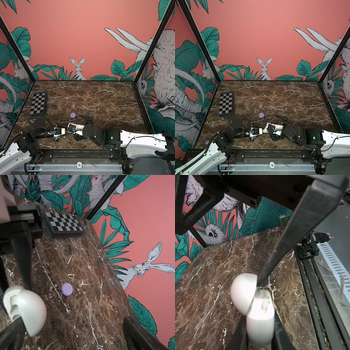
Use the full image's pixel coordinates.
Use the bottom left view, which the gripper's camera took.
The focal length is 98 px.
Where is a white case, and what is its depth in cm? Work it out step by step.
Position in the image: (25, 311)
Edges: (4, 293), (44, 323)
Apparent span = sqrt((44 - 4)**2 + (323 - 293)**2) = 50 px
Real span ~ 4.8 cm
Depth = focal length * real span / apparent span = 98 * 4.8 / 50 = 9.4 cm
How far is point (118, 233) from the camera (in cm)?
70.2
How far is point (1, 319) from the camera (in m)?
0.26
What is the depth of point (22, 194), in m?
0.53
